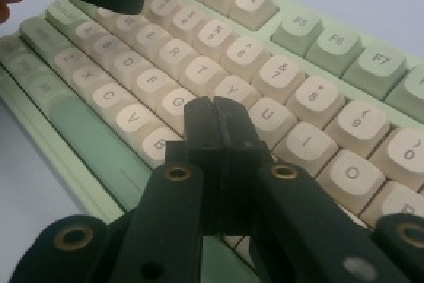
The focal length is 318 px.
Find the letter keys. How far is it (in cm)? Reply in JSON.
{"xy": [172, 68], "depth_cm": 15.2}
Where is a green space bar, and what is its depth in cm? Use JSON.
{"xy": [92, 142], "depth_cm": 13.8}
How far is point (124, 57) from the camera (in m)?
0.159
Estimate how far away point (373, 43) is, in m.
0.129
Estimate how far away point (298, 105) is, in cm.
12.7
